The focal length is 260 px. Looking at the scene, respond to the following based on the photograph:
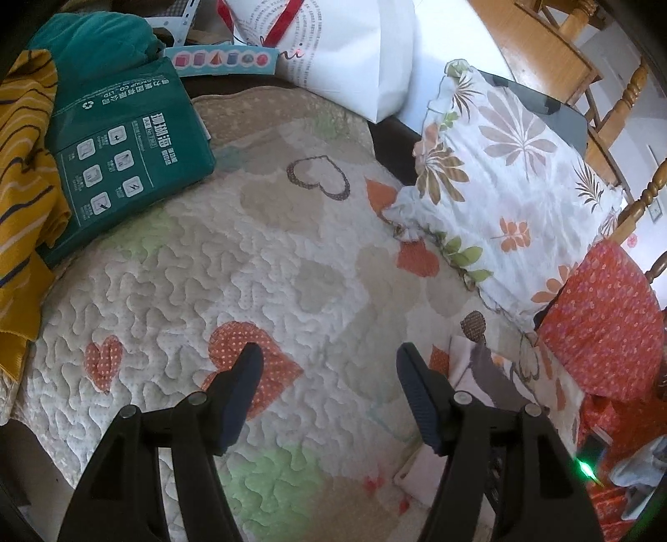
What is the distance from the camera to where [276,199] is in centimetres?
31.8

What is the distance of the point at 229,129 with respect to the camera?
0.315 metres

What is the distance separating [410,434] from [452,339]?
0.162 metres

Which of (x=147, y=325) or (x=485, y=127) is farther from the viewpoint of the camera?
(x=485, y=127)

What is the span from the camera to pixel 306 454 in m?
0.181

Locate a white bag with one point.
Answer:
(354, 46)

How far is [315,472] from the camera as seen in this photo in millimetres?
172

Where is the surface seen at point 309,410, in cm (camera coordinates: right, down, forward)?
(-1.9, 11.6, 20.6)

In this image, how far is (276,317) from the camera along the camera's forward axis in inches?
9.50

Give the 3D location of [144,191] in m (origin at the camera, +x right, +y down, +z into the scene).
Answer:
(-0.191, -0.090, 0.202)

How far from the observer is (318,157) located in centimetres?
41.7

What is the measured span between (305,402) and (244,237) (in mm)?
180

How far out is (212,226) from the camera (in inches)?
9.91

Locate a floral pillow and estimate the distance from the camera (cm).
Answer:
(513,167), 34.3 cm

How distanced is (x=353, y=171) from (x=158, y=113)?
13.52 inches

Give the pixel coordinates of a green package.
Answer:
(121, 146)

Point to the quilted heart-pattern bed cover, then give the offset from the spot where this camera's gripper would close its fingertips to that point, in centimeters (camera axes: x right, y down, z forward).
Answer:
[259, 267], offset (-7.3, -4.7, 12.8)

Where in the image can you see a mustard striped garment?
[25, 175]

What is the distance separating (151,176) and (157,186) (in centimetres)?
1.4

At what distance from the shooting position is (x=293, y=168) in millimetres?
367

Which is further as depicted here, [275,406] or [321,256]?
[321,256]

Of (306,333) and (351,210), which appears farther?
(351,210)

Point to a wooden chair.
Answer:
(625, 109)
